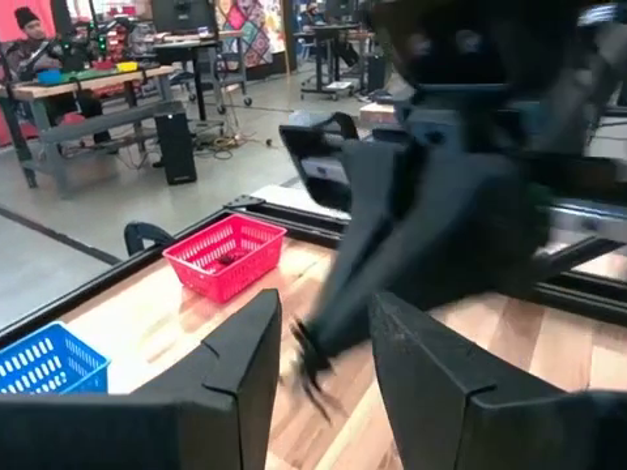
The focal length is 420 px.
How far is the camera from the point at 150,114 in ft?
11.465

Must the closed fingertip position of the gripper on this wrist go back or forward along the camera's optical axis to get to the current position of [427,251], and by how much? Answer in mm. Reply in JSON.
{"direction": "forward", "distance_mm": 29}

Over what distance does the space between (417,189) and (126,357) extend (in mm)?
446

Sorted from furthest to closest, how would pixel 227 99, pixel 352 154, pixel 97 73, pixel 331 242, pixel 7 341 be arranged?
pixel 227 99 → pixel 97 73 → pixel 331 242 → pixel 7 341 → pixel 352 154

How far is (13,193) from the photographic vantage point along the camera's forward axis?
3.441 meters

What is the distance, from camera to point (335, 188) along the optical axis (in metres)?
0.231

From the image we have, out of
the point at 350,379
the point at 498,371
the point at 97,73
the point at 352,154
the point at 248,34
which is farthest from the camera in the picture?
the point at 248,34

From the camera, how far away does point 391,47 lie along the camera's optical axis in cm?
15.7

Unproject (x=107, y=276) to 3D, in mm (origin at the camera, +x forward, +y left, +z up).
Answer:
(621, 311, -62)

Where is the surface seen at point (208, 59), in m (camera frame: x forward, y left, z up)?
(4.170, 1.051, 1.753)

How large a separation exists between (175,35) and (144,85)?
606mm

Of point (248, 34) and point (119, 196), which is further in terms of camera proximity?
point (248, 34)

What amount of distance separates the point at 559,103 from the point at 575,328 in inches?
17.86

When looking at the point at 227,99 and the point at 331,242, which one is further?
the point at 227,99

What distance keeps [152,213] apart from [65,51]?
59.06 inches

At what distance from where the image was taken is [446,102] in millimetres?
159

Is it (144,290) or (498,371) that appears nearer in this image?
(498,371)

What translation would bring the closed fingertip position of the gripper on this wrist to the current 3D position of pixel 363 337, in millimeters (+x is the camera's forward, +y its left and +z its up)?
(30, -12, -14)

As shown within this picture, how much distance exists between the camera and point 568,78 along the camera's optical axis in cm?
15.3

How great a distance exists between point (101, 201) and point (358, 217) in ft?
11.410

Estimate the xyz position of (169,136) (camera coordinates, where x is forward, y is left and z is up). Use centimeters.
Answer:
(332.1, 115.3, 78.7)

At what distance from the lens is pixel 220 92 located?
4.702 meters

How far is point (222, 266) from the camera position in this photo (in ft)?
2.173

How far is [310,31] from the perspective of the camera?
200.84 inches

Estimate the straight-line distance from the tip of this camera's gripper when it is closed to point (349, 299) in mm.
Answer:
29

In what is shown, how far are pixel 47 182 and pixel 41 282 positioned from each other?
184.9cm

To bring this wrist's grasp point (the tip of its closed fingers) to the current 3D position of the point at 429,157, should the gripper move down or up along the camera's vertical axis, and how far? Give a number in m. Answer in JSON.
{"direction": "up", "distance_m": 0.050}
